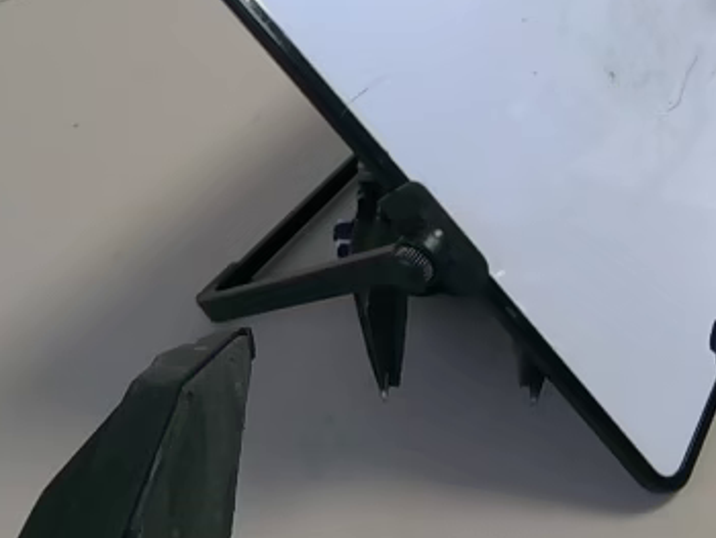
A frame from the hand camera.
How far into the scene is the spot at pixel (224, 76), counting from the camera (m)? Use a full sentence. The depth of the spot at pixel (224, 76) is 0.393m.
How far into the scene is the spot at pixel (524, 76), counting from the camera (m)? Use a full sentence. The depth of the spot at pixel (524, 76) is 0.247m.
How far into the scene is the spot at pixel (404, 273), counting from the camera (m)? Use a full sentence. The depth of the spot at pixel (404, 273) is 0.206m.
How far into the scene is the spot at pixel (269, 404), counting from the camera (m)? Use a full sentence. The depth of the spot at pixel (269, 404) is 0.253m.
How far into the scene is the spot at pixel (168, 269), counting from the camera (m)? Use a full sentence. The depth of the spot at pixel (168, 269) is 0.297m.
